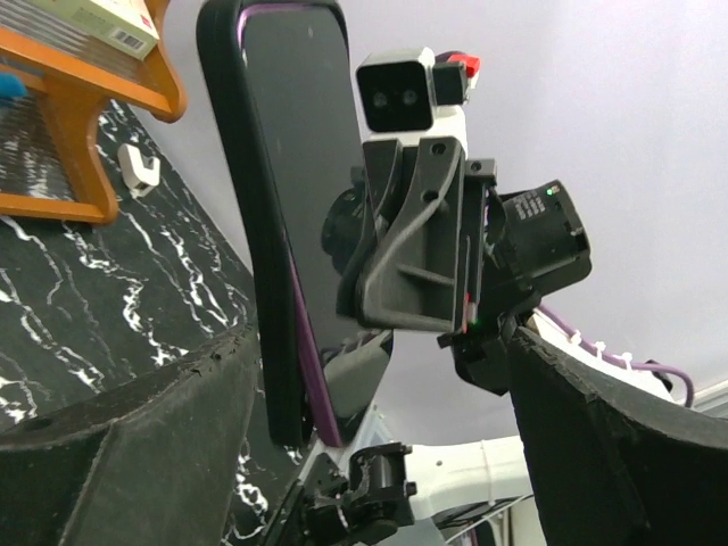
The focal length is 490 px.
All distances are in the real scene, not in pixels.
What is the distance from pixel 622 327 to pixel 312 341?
680mm

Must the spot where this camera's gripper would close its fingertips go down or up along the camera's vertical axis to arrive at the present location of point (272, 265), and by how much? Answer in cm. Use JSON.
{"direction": "up", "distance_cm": 2.1}

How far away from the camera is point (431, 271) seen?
0.241m

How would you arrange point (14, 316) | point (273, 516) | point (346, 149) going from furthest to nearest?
point (273, 516)
point (14, 316)
point (346, 149)

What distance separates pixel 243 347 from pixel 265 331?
15 mm

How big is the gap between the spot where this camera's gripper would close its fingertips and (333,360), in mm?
25

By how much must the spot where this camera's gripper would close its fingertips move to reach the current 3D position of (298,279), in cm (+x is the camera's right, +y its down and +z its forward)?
(-2.4, -1.7, -0.4)

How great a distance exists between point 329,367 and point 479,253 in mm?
126

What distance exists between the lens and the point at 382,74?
0.272 meters

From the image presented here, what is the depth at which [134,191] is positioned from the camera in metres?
0.630

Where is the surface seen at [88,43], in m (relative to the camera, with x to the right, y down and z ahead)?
(-0.244, -0.204, 0.447)

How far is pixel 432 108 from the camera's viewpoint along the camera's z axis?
0.275m

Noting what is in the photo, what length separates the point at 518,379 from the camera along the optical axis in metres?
0.136

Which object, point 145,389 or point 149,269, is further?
point 149,269

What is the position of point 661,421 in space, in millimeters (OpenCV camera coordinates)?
(47, 24, 75)

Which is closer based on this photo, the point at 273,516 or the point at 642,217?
the point at 273,516

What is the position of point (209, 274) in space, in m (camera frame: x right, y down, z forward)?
(-0.207, 0.002, 0.676)

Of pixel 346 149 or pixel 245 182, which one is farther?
pixel 346 149

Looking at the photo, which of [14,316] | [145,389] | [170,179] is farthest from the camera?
[170,179]

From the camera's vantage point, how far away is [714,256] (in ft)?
2.105

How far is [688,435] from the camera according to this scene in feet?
0.218

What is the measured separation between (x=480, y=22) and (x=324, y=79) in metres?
0.547

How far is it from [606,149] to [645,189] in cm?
7.6

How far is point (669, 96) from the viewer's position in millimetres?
589

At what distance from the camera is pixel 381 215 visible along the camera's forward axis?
8.87 inches

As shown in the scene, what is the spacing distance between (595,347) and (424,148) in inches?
10.70

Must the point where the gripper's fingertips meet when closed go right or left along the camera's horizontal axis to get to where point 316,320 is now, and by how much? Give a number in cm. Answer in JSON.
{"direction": "left", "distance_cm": 2.0}
